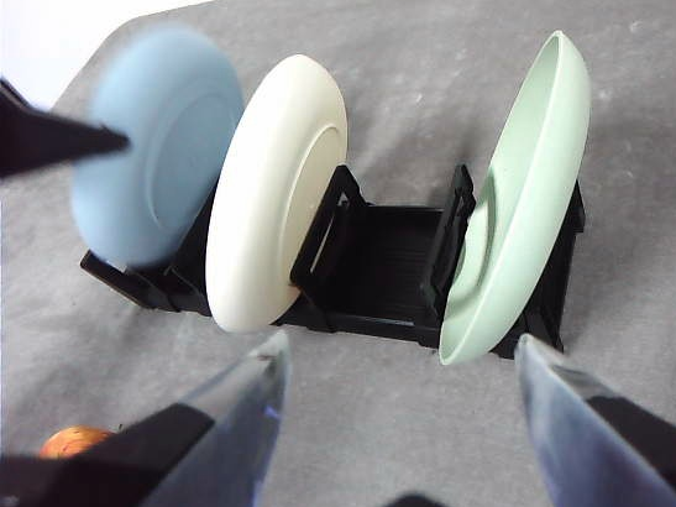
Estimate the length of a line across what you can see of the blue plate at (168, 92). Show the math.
Actual size ≈ 17.4 cm
Edges: (108, 261), (194, 32)
Size in the image = √((194 - 108)² + (261 - 32)²) = 245 px
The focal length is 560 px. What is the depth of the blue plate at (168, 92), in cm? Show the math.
Depth = focal length · actual size / size in the image = 560 · 17.4 / 245 = 39.8 cm
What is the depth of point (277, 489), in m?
0.382
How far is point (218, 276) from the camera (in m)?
0.313
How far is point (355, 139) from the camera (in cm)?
56.1
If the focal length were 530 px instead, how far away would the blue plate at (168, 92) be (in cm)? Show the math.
Depth = focal length · actual size / size in the image = 530 · 17.4 / 245 = 37.6 cm
